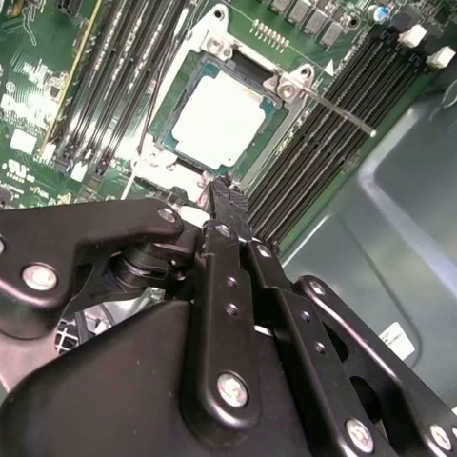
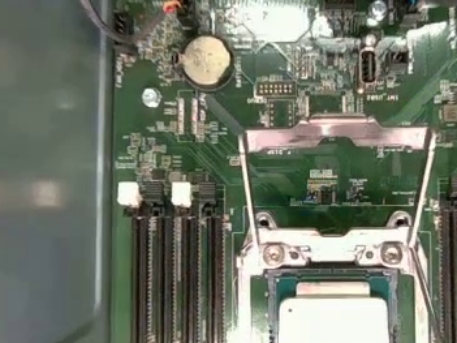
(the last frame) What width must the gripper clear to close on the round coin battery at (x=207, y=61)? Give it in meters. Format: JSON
{"answer_m": 0.023}

